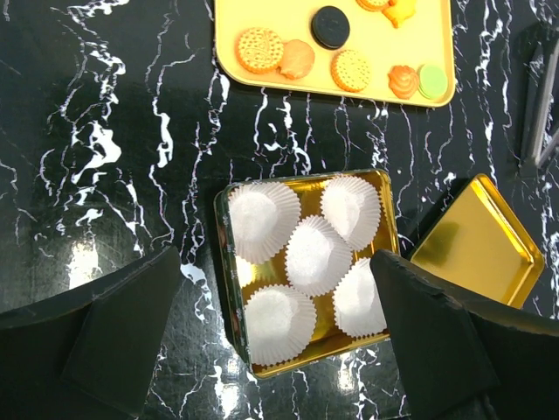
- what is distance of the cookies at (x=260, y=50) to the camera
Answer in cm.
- Looks like 34.2 centimetres.
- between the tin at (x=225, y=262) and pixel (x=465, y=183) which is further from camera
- My answer is pixel (x=465, y=183).
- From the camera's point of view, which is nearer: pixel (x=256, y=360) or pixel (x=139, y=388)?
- pixel (x=139, y=388)
